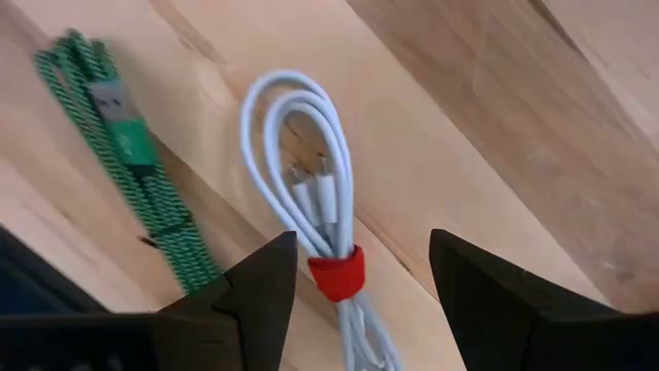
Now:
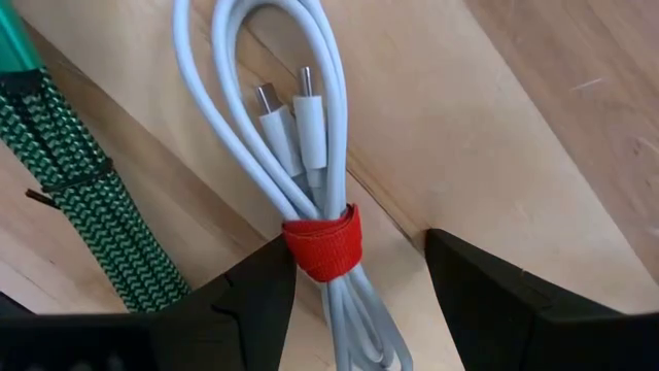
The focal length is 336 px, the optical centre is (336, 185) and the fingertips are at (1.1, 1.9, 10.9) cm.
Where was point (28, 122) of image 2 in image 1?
[146, 192]
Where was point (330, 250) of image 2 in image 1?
[340, 279]
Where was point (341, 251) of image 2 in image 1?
[348, 280]
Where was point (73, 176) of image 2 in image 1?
[170, 226]
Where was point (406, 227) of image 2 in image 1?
[407, 263]
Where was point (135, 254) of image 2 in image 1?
[206, 280]
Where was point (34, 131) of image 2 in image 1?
[148, 198]
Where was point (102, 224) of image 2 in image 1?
[185, 258]
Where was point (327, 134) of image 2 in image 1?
[338, 200]
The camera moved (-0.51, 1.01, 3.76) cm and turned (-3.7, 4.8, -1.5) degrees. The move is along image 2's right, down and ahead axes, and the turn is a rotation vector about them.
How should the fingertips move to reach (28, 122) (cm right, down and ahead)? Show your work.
Match in image 1: (146, 192)
Lens distortion: small
With the camera's turn undone = (146, 192) rotated by (3.7, -4.8, 1.5) degrees = (107, 164)
Disparity in x = 107 - 28 = 79 px
Pixels from centre = 107 - 336 = -229 px
Depth = (focal length × move right - pixels from centre × move ahead) / disparity = (336 × (-0.51) - (-229) × 3.76) / 79 = (-171.36 - (-861.04)) / 79 = 689.68 / 79 = 8.7 cm
Right of the camera = (x - centre x) × depth / focal length = (28 - 336) × 8.7 / 336 = -8.0 cm
Down from the camera = (y - centre y) × depth / focal length = (122 - 185) × 8.7 / 336 = -1.6 cm
From the fingertips = (right, down, depth) - fingertips = (-8.0, -1.6, 8.7) - (1.1, 1.9, 10.9) = (-9.1, -3.5, -2.2) cm
Would closing now pinch that exact spot? no
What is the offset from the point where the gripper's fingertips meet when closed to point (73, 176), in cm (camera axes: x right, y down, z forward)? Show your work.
Match in image 1: (170, 226)
Lens distortion: small
With the camera's turn undone = (170, 226) rotated by (3.7, -4.8, 1.5) degrees = (134, 201)
Disparity in x = 134 - 73 = 61 px
Pixels from centre = 134 - 336 = -202 px
Depth = (focal length × move right - pixels from centre × move ahead) / disparity = (336 × (-0.51) - (-202) × 3.76) / 61 = (-171.36 - (-759.52)) / 61 = 588.16 / 61 = 9.6 cm
Right of the camera = (x - centre x) × depth / focal length = (73 - 336) × 9.6 / 336 = -7.5 cm
Down from the camera = (y - centre y) × depth / focal length = (176 - 185) × 9.6 / 336 = -0.3 cm
From the fingertips = (right, down, depth) - fingertips = (-7.5, -0.3, 9.6) - (1.1, 1.9, 10.9) = (-8.6, -2.2, -1.3) cm
Would closing now pinch that exact spot? no
